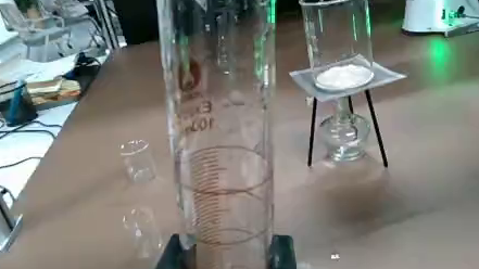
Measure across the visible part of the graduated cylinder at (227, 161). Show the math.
Actual span ≈ 3.0 cm
Opposite edges: (174, 163), (272, 160)
Span in pixels = sqrt((272 - 174)^2 + (163 - 160)^2) = 98 px
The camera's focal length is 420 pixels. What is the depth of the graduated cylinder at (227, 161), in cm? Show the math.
Depth = focal length * actual span / span in pixels = 420 * 3.0 / 98 = 12.9 cm
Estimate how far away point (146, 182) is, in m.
0.694
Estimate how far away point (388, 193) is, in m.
0.555
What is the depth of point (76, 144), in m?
0.896
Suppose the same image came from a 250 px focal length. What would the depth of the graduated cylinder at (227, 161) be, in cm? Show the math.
Depth = focal length * actual span / span in pixels = 250 * 3.0 / 98 = 7.7 cm
